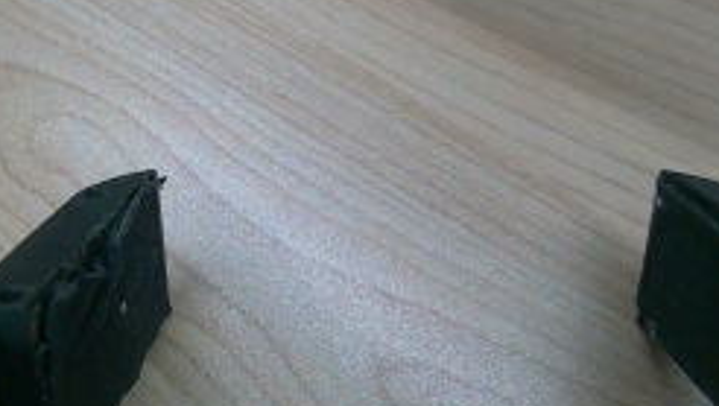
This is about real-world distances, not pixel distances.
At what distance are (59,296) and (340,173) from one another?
6.2cm

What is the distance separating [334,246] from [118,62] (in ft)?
0.191

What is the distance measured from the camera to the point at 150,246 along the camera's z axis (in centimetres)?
8.0

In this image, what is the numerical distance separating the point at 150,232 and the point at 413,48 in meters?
0.068

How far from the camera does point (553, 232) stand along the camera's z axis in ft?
0.356

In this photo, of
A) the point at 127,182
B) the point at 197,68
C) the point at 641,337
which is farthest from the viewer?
the point at 197,68

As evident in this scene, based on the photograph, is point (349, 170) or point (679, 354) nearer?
point (679, 354)

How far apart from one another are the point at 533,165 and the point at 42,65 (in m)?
0.097

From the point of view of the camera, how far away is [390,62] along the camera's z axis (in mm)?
124

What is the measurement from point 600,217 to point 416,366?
4.1cm

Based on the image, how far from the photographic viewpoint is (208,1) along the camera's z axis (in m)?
0.131

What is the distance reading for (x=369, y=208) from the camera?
0.110 metres

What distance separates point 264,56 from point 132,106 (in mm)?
27

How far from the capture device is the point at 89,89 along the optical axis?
12.1 centimetres

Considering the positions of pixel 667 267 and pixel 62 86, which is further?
pixel 62 86

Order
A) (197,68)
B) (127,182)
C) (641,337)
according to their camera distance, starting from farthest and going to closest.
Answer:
(197,68) > (641,337) > (127,182)

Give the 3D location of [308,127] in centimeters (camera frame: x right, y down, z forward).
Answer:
(-0.9, -1.4, 11.7)

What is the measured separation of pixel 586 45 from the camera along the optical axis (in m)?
0.126

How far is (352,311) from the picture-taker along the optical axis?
102 mm

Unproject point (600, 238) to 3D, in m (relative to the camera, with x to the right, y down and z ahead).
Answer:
(0.041, 0.006, 0.108)

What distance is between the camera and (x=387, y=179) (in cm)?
11.3

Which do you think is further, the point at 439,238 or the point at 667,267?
the point at 439,238

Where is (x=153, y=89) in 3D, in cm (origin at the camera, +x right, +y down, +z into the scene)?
(-4.0, -2.2, 12.1)
